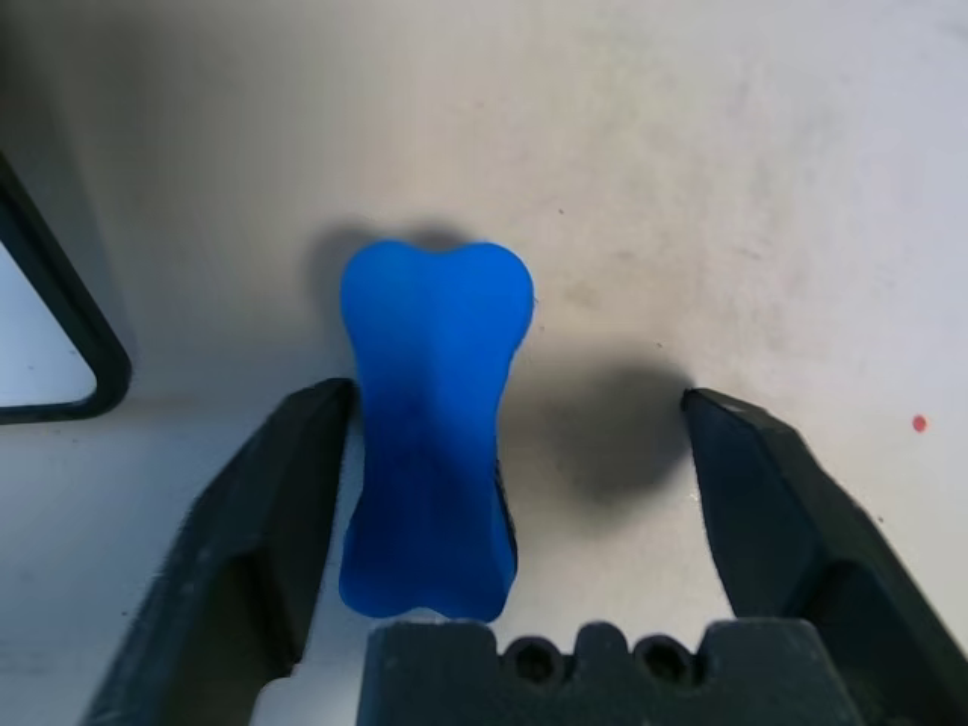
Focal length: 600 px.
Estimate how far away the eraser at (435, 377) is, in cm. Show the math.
True size ≈ 7.2 cm
Edge pixels: (432, 610), (438, 252)
Size in pixels = √((438 - 432)² + (610 - 252)²) = 358 px
Distance from the camera = focal length · true size / size in pixels = 600 · 7.2 / 358 = 12.1 cm
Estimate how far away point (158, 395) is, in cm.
13.1
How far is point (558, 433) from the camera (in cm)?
13.6
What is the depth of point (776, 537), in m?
0.090
